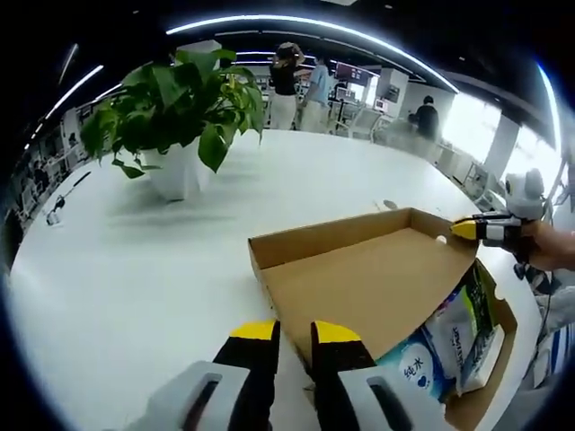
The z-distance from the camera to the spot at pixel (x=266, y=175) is 43.9 cm.
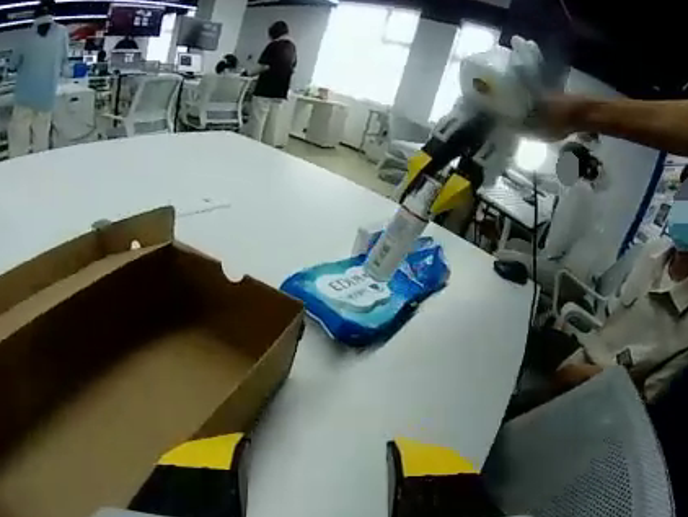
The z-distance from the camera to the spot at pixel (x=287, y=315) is 28.5 cm.
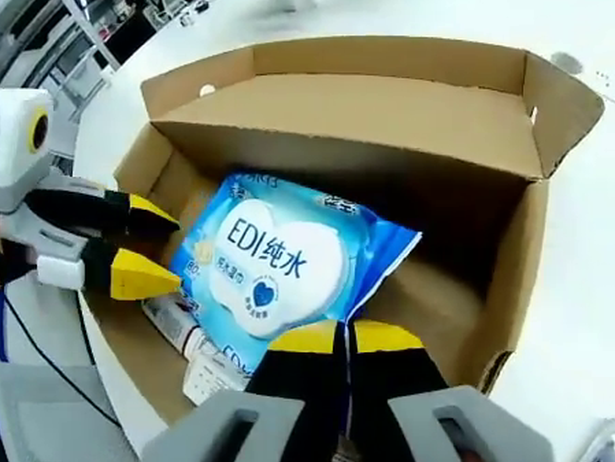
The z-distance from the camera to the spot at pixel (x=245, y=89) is 24.6 cm.
